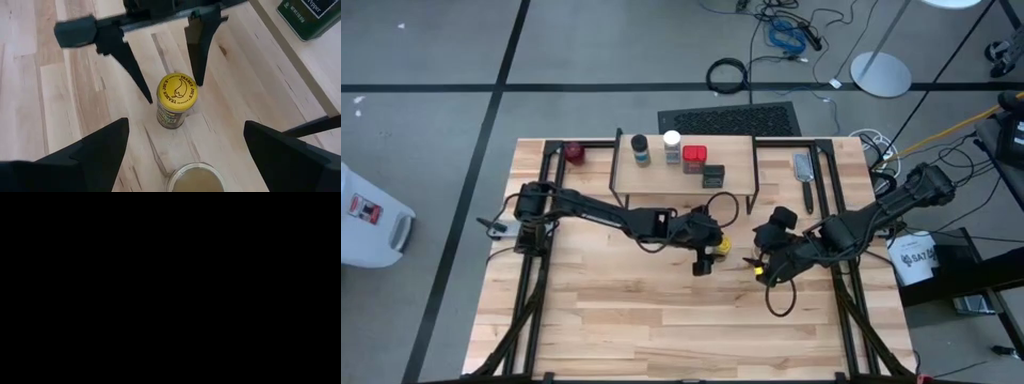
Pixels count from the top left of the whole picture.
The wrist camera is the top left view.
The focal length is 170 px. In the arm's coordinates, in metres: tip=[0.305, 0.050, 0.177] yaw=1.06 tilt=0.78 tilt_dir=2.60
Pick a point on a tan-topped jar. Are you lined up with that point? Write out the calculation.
Tan-topped jar: pixel (194, 180)
Where the gripper would land if lowered vertically: (173, 155)
Error right in the picture: about 0.015 m
Error up in the picture: about -0.034 m
Picture right, in the arm's axes = (cos(yaw), sin(yaw)) = (cos(1.06), sin(1.06)) = (0.489, 0.872)
Picture up, in the arm's axes = (-sin(yaw), cos(yaw)) = (-0.872, 0.489)
Move = error right * picture right + error up * picture up = 0.015 * (0.489, 0.872) + (-0.034) * (-0.872, 0.489) = (0.037, -0.004) m
New position = tip + move = (0.305, 0.050) + (0.037, -0.004) = (0.342, 0.046) m
Length of the move = sqrt(0.037^2 + (-0.004)^2) = 0.037 m
Lined up (within 0.02 m)? 0.037 >= 0.02, so no
